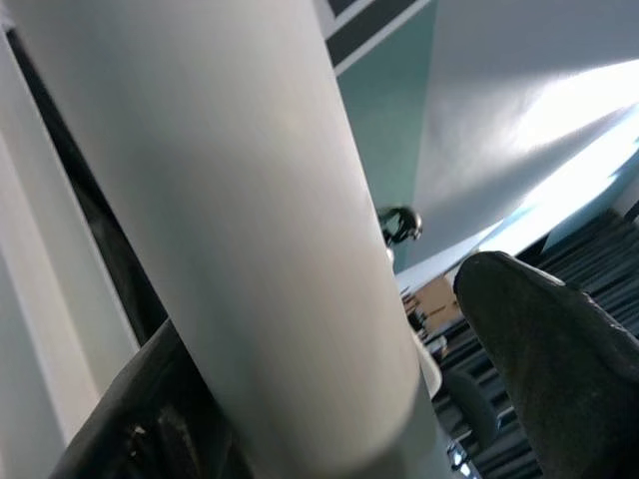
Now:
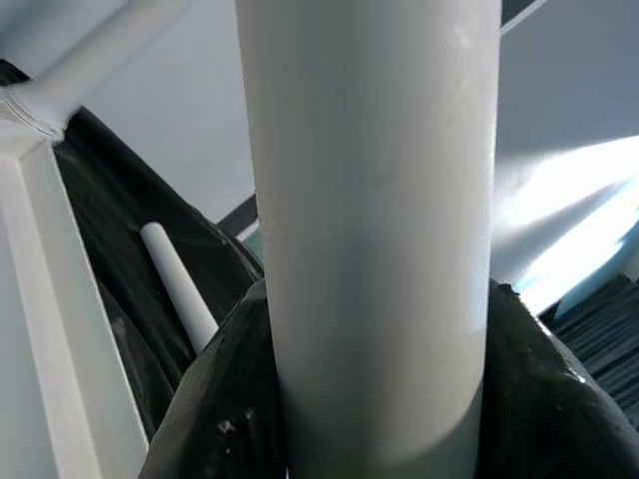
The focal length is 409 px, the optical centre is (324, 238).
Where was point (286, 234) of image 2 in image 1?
moved
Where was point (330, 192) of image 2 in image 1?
out of view
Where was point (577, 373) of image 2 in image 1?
on the gripper
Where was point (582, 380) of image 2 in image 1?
on the gripper
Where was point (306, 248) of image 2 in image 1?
moved
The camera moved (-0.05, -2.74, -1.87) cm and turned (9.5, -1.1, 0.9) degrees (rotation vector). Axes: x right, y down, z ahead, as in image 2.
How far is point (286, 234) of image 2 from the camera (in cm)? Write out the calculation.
Same point in image 1: it moved, so can't triangulate
Estimated depth: about 5.9 cm
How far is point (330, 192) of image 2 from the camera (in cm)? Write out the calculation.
Same point in image 1: out of view, so can't triangulate
Estimated depth: about 5.5 cm
